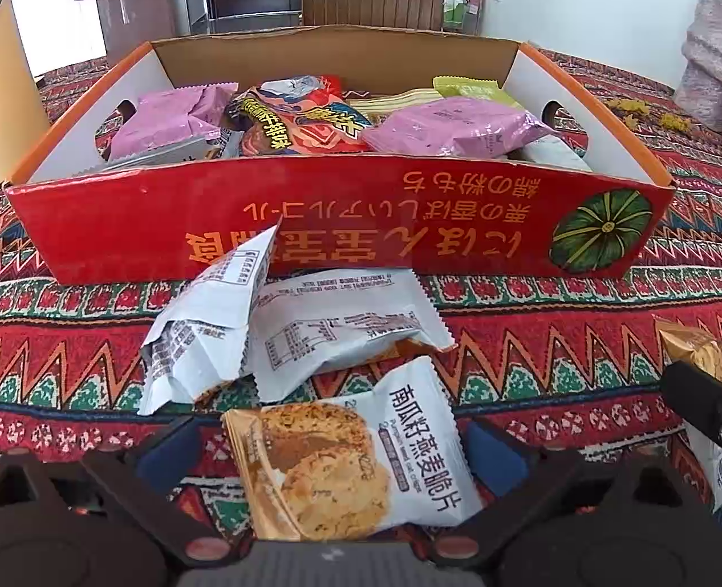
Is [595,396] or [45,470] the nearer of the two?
[45,470]

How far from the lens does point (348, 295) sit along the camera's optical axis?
0.618 ft

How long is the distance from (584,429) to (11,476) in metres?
0.197

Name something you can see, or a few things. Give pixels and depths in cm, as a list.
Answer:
- oat crisp packet (352, 459): 12.4 cm
- red cardboard box (340, 219): 17.5 cm

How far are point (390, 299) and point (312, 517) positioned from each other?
10.3 centimetres

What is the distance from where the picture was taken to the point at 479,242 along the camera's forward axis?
0.191m

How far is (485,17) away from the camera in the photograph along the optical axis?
163.1cm

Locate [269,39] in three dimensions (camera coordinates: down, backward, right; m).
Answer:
(-0.213, -0.304, -0.072)

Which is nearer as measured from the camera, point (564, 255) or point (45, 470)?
point (45, 470)

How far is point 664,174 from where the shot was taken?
17.4cm

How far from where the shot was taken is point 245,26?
3.348 meters

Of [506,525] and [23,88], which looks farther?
[23,88]

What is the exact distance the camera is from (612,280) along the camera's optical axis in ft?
0.721

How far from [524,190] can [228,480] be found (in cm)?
16.3

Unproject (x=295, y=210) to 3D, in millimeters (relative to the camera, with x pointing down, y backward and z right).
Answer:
(-34, -169, -26)

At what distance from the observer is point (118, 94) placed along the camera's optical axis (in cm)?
24.0

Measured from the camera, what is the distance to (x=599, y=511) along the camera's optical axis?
0.061m

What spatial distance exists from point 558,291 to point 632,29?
3.480 ft
